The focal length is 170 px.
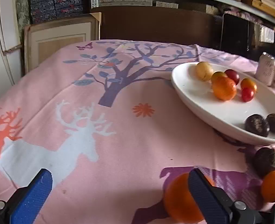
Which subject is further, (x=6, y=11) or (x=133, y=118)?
(x=6, y=11)

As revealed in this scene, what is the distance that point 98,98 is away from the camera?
0.272 m

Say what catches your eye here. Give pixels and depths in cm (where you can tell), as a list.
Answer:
- white oval plate (208, 106)
- pink deer-print tablecloth (81, 141): 19.4 cm
- large orange (178, 203): 11.4 cm

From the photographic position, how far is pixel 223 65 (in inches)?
18.24

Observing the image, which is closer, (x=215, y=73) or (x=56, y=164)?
(x=56, y=164)

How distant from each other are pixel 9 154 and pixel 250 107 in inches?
15.93

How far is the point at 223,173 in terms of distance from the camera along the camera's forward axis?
16.7 cm

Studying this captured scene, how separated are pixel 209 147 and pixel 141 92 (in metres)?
0.151

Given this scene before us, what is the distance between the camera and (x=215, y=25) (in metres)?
0.998

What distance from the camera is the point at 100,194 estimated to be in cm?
14.2

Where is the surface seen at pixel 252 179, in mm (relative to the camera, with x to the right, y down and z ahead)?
(146, 79, 157)

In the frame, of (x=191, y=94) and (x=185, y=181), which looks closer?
(x=185, y=181)

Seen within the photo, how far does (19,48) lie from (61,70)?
1.181 m

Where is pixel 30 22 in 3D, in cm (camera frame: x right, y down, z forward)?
(-93.2, -83.7, 111.8)

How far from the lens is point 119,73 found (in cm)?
35.8

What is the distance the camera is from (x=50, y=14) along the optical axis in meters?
1.086

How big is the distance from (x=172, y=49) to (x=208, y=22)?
2.508 feet

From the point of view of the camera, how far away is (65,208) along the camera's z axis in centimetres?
12.4
